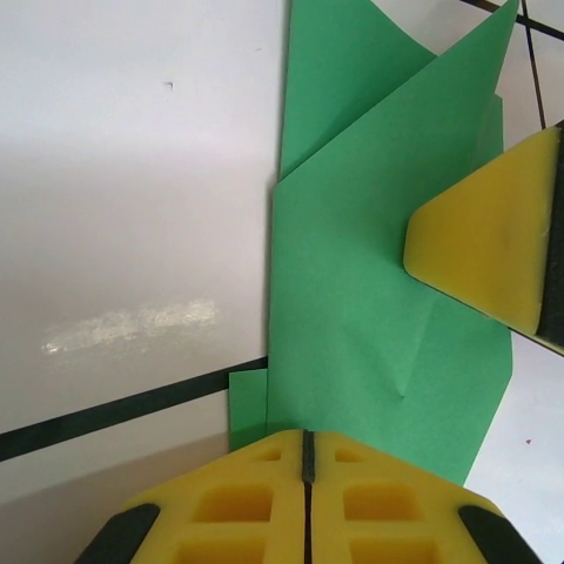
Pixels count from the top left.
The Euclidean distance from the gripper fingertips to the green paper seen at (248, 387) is 0.018 metres.
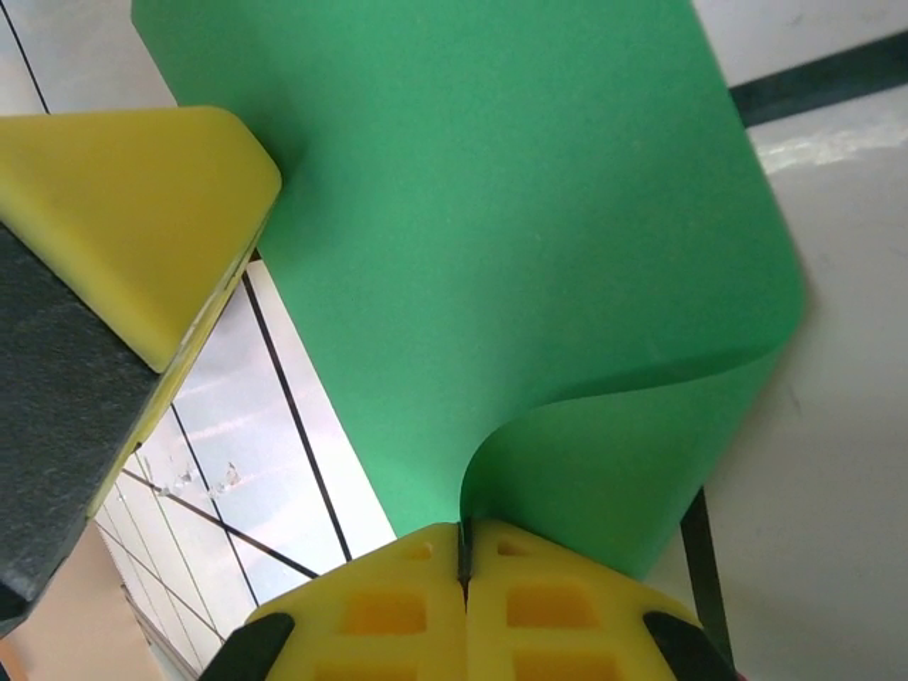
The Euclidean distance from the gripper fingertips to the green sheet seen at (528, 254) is 0.051 metres.
